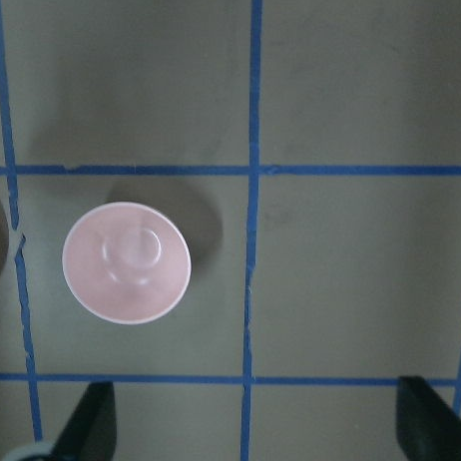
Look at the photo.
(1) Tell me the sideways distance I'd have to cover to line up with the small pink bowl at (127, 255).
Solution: left 11.1 cm
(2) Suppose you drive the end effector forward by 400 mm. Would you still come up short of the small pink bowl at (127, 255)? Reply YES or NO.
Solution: NO
